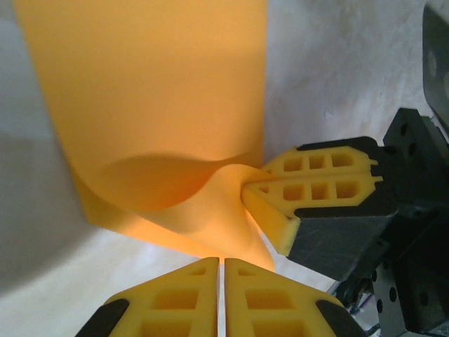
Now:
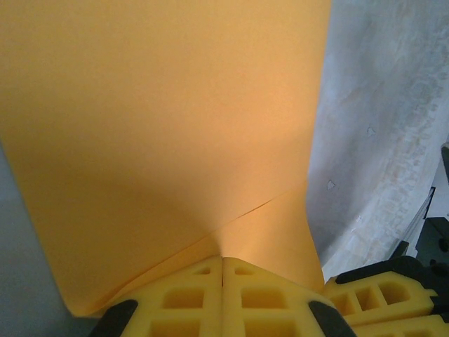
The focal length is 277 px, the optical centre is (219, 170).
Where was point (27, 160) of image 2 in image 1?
[60, 114]
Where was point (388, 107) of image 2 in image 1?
[345, 94]
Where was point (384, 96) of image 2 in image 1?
[338, 84]
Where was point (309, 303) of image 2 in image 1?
on the gripper
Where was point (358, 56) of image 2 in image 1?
[303, 51]
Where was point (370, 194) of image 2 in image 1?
hidden
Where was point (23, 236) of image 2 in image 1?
[58, 160]
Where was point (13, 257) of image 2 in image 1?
[52, 172]
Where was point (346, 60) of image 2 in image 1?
[291, 54]
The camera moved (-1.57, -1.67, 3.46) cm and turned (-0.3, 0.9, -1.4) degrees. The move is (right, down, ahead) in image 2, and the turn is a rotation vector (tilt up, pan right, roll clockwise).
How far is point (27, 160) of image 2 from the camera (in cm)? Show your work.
Match in image 1: (60, 114)
Lens distortion: small
Without the rotation = (60, 114) rotated by (0.3, -0.9, 1.4) degrees = (55, 108)
Parallax in y = 108 - 160 = -52 px
Pixels from centre = 108 - 170 = -62 px
Depth = (focal length * move down - pixels from centre * move ahead) / parallax = (277 * (-1.67) - (-62) * 3.46) / (-52) = (-462.59 - (-214.52)) / (-52) = -248.07 / (-52) = 4.8 cm
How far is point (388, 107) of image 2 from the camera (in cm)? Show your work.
Match in image 1: (345, 94)
Lens distortion: small
Without the rotation = (345, 94) rotated by (0.3, -0.9, 1.4) degrees = (342, 96)
Parallax in x = 342 - 388 = -46 px
Pixels from centre = 342 - 219 = 123 px
Depth = (focal length * move right - pixels from centre * move ahead) / parallax = (277 * (-1.57) - 123 * 3.46) / (-46) = (-434.89 - 425.58) / (-46) = -860.47 / (-46) = 18.7 cm
